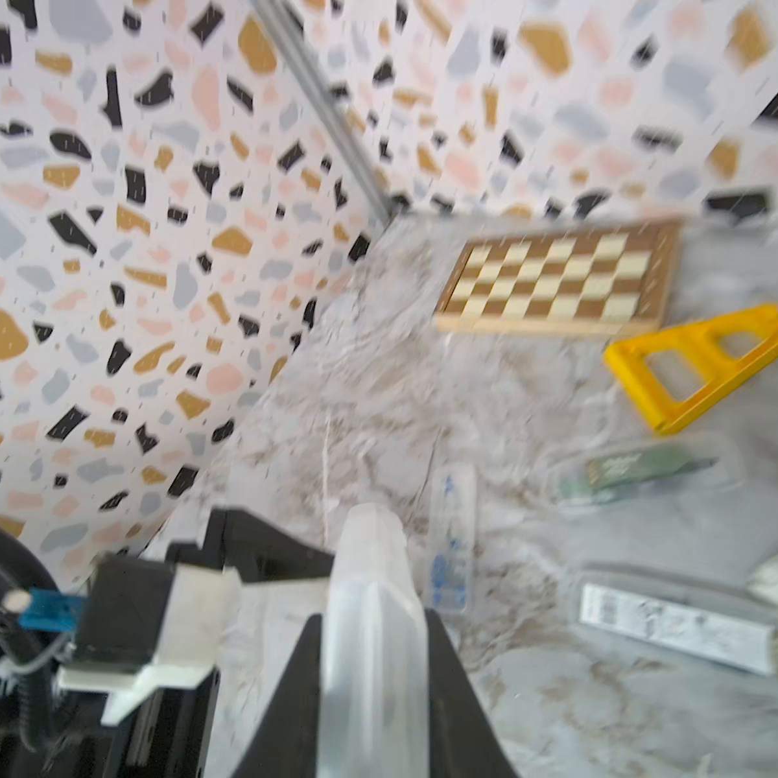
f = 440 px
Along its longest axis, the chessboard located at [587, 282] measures 237 mm.
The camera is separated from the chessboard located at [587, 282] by 446 mm.
